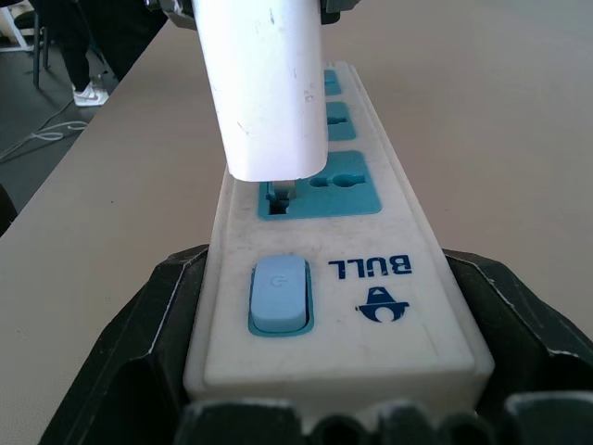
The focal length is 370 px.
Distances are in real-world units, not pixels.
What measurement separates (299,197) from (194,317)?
42mm

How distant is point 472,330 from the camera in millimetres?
67

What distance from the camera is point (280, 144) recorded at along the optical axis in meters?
0.08

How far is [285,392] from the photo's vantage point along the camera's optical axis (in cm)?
6.3

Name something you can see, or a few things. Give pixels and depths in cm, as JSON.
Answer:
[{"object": "power strip", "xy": [338, 277], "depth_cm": 7.7}]

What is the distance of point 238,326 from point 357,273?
2.7 cm

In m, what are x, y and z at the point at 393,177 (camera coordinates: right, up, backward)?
(0.029, 0.013, -0.105)

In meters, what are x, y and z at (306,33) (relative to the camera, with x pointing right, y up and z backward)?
(0.003, 0.036, -0.070)

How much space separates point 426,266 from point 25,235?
0.644 feet

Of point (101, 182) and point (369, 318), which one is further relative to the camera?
point (101, 182)

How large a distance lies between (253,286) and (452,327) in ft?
0.13

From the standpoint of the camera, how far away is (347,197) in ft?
0.32

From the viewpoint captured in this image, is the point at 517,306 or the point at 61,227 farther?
the point at 61,227

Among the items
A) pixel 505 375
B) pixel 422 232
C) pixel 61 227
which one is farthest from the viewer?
pixel 61 227

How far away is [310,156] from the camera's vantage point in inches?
3.46

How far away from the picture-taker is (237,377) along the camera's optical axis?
0.06 meters

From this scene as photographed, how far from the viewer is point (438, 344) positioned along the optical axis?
0.07m

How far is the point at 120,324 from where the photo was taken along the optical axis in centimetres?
6.4
